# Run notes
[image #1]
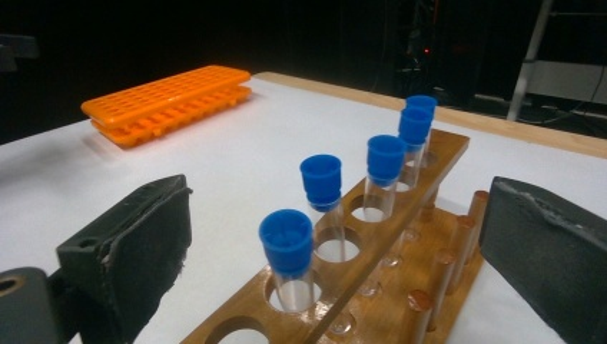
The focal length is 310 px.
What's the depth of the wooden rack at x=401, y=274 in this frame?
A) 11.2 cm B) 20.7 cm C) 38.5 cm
B
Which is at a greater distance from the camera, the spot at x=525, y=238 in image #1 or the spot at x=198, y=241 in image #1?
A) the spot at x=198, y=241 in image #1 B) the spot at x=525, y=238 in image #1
A
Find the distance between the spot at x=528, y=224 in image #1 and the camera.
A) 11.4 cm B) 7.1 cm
B
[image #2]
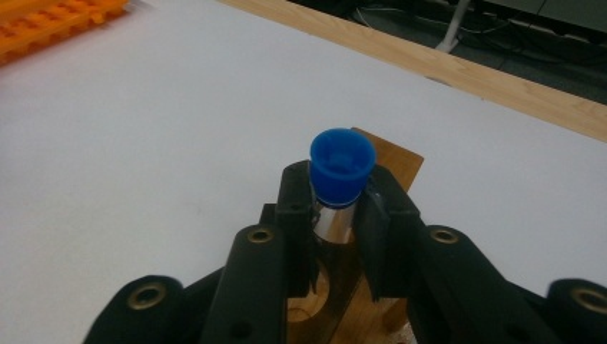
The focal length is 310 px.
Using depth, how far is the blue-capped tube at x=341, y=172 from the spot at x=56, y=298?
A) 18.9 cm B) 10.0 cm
A
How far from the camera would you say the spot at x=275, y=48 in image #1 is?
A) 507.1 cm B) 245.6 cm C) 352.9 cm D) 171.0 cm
D
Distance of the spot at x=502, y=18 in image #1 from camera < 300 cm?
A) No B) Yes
B
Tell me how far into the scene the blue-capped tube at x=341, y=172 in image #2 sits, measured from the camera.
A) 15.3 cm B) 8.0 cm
B
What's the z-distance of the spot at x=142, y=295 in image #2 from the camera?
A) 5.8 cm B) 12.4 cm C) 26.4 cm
A
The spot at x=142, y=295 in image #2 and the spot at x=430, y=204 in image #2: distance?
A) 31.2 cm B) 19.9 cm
B
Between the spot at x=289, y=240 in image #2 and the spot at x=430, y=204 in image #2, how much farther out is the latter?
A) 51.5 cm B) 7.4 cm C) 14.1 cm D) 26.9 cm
C
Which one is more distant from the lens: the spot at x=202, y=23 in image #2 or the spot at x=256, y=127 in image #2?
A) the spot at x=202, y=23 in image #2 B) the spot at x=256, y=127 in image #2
A
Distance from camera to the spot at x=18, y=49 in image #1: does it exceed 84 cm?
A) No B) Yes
A
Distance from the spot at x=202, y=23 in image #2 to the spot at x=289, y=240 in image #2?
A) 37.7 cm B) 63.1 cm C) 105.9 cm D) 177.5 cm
A
